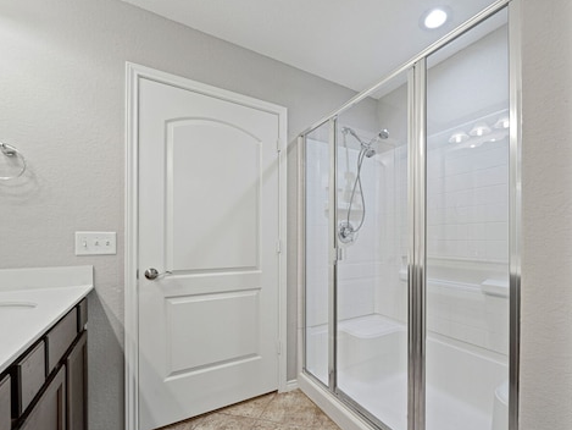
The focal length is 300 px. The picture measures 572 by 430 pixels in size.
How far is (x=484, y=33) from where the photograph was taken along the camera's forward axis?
1.20m

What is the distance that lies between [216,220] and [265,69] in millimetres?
1146

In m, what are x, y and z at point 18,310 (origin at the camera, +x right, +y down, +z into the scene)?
(-0.96, 0.36, 1.22)

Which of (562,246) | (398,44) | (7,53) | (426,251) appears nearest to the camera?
(562,246)

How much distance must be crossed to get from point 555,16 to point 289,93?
6.03 ft

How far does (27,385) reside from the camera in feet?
2.78

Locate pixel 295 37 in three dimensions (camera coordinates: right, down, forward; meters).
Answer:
(0.09, -1.14, 2.05)

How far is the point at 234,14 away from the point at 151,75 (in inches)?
23.6

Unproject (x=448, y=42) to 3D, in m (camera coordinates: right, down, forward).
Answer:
(0.70, -0.73, 1.26)

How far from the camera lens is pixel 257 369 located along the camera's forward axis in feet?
6.89

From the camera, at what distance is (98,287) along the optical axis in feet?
5.62

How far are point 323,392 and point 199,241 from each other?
127 cm

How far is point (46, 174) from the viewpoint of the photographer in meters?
1.66

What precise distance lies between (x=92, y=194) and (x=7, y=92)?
551 millimetres

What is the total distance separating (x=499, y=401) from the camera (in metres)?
1.08

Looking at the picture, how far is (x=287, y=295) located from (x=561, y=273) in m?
1.78

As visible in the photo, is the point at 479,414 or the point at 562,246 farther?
the point at 479,414

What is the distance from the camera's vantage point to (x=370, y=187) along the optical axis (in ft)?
6.60

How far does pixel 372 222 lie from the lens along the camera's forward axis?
198 centimetres

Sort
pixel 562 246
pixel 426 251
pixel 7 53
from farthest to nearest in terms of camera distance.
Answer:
pixel 7 53 > pixel 426 251 > pixel 562 246

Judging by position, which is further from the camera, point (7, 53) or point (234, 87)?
point (234, 87)

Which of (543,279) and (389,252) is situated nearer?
(543,279)

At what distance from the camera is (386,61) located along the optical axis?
2.23 metres
